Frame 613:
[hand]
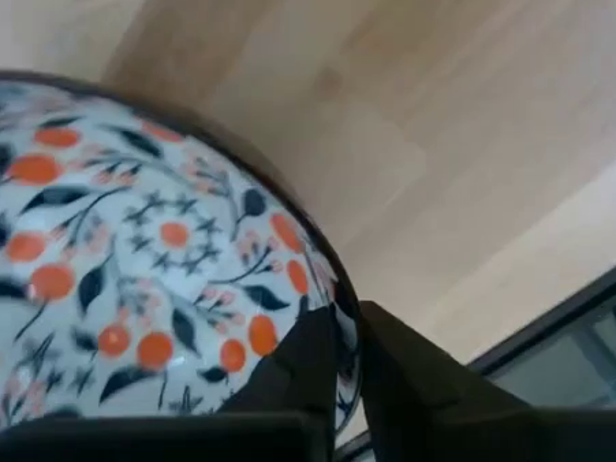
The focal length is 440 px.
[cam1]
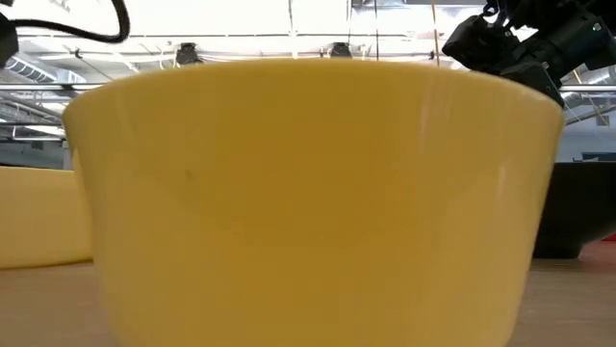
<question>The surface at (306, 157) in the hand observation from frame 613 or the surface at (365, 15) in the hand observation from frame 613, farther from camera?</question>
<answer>the surface at (306, 157) in the hand observation from frame 613</answer>
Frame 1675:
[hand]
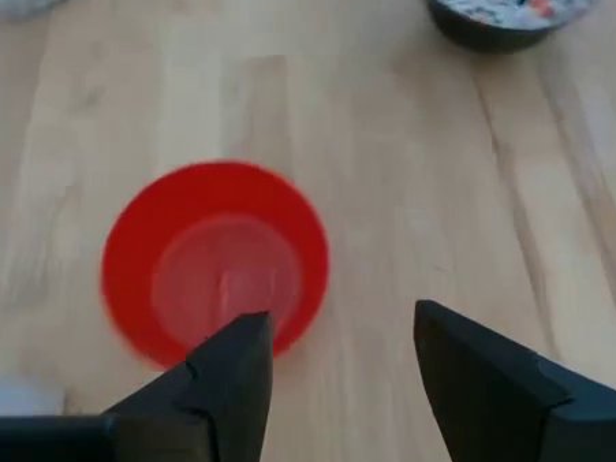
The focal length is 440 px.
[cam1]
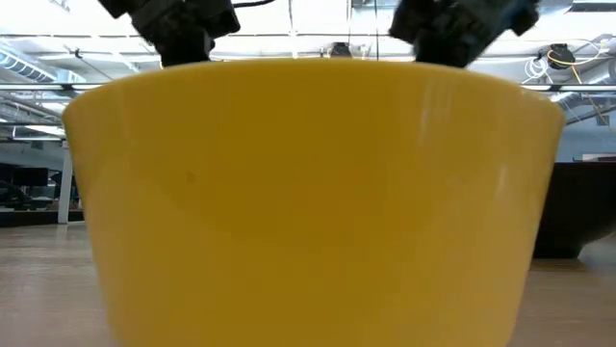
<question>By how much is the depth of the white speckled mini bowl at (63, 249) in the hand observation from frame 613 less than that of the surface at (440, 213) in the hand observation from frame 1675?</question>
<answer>6 in</answer>
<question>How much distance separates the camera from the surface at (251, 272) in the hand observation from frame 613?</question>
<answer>~5 in</answer>
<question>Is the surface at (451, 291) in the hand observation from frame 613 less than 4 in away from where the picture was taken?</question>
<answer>no</answer>
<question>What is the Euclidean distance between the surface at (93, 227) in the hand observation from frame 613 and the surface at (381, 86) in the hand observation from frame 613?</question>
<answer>~4 in</answer>
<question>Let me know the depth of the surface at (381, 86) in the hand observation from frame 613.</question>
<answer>~5 in</answer>
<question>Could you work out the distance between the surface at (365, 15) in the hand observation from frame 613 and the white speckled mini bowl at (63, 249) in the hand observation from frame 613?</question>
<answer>~4 in</answer>
